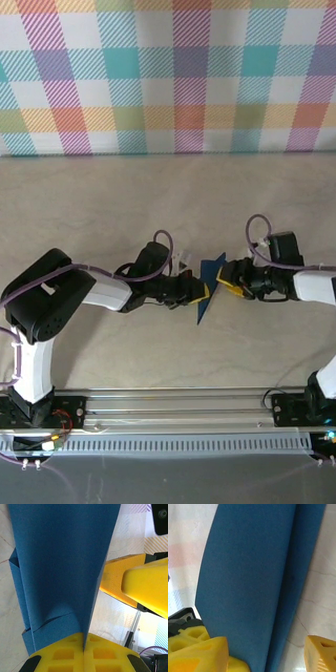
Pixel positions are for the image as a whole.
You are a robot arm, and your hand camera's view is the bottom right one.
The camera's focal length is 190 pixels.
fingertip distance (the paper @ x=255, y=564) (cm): 4.2
